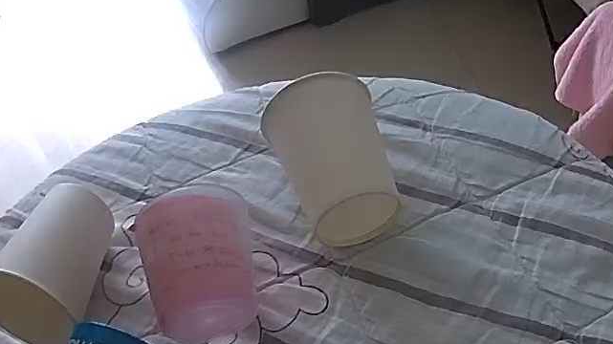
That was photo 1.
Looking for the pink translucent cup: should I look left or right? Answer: left
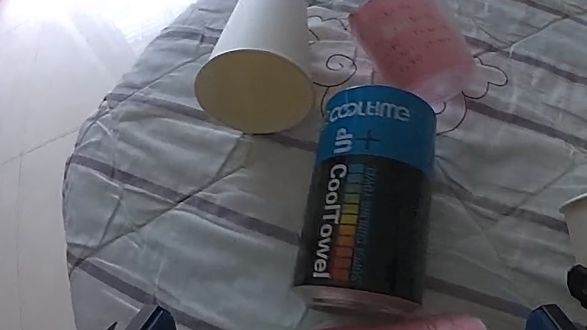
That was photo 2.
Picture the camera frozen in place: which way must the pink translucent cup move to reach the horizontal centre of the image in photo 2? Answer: left
